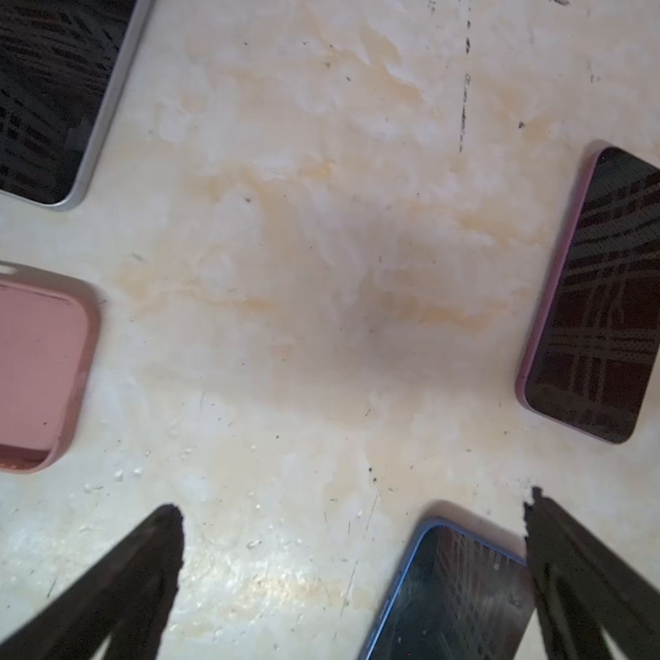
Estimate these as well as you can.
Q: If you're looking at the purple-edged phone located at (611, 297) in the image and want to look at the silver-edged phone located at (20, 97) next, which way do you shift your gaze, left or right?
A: left
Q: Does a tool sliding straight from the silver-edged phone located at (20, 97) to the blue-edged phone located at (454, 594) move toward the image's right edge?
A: yes
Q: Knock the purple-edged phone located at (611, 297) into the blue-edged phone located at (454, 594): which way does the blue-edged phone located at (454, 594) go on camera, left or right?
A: left
